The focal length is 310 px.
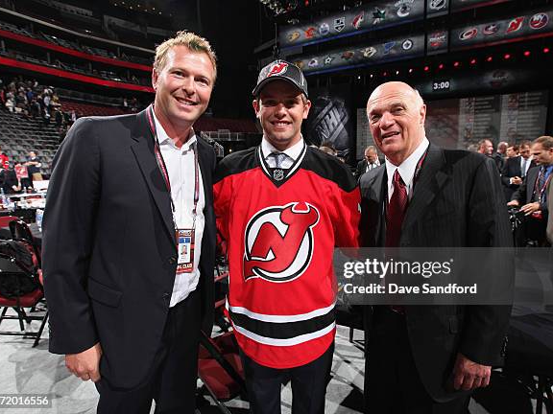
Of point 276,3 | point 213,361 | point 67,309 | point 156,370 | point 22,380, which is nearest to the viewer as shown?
point 67,309

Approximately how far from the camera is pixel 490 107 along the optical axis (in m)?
10.8

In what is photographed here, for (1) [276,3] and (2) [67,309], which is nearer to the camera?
(2) [67,309]

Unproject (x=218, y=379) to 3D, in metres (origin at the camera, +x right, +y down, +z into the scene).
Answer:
(-0.36, 1.08, 1.95)

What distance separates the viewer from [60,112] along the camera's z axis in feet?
55.0

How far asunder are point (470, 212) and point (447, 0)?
1337cm

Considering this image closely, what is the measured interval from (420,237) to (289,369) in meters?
0.85

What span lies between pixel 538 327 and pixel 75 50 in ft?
90.9

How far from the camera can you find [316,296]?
1.41m

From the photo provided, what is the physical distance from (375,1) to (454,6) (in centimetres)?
320

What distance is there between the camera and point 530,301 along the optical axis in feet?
10.9

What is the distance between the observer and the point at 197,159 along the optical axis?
1540mm

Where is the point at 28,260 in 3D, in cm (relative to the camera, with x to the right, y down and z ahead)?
(-238, 51, 302)

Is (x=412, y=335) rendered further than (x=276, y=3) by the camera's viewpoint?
No

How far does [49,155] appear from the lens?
15.2m

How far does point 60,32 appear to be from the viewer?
862 inches

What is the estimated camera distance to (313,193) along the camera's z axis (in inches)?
56.5

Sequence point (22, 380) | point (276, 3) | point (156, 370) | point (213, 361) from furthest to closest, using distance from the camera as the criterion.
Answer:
point (276, 3)
point (22, 380)
point (213, 361)
point (156, 370)

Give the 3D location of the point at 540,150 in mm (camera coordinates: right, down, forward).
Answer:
(3650, -774, 4279)

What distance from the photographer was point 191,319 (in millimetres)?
1554

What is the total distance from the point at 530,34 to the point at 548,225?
10.1 meters

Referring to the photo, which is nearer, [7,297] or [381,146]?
[381,146]

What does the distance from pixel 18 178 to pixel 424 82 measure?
14030 mm
